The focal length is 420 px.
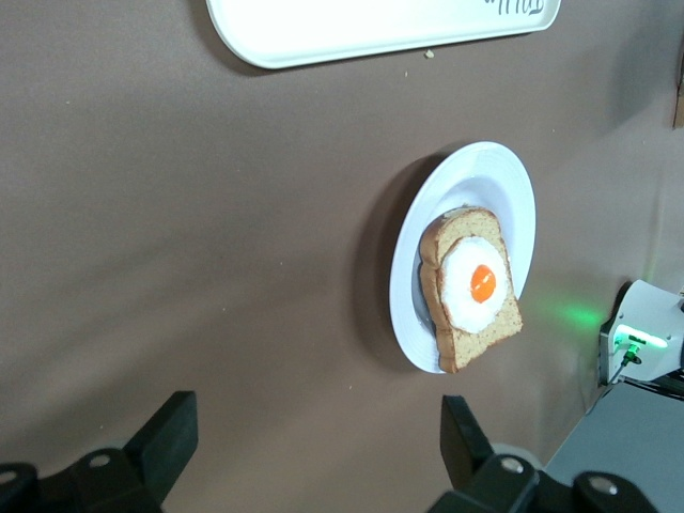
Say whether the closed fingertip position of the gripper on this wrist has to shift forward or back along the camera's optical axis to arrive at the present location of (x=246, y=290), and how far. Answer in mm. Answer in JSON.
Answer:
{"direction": "forward", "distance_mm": 119}

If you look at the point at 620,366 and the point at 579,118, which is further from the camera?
the point at 620,366

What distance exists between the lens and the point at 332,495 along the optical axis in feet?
1.274

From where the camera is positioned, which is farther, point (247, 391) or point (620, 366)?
point (620, 366)

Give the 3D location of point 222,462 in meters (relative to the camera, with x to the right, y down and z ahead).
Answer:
(-0.090, 0.148, 0.302)

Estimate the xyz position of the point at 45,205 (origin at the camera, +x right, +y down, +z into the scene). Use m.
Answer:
(-0.148, -0.027, 0.202)

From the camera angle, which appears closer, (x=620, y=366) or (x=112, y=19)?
(x=112, y=19)

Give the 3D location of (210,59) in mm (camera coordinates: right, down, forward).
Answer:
(-77, -115, 235)

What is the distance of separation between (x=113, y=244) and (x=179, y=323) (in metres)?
0.063

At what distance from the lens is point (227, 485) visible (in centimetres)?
31.0

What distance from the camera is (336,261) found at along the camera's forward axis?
32.7 centimetres

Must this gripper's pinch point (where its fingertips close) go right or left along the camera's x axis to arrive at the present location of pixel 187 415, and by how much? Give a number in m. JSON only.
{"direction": "left", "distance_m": 0.045}

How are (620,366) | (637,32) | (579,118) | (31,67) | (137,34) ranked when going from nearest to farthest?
(31,67) < (137,34) < (579,118) < (637,32) < (620,366)

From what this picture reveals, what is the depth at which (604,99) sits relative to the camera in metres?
0.559

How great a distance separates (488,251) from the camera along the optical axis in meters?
0.393

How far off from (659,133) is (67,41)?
0.876 meters

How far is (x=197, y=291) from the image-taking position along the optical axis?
261 millimetres

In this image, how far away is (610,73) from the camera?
1.814 ft

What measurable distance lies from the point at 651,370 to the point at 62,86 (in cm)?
95.8

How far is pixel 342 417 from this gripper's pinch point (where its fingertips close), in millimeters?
223

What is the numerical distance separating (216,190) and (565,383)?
695 mm

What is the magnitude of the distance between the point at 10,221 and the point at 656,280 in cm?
113.6

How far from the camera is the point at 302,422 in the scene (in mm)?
344

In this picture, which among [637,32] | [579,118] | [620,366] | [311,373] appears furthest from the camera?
[620,366]

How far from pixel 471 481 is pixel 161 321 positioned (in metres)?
0.208

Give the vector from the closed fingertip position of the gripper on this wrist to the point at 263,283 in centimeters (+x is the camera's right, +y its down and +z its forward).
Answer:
(-4.7, -4.6, 12.6)

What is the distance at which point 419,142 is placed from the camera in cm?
35.5
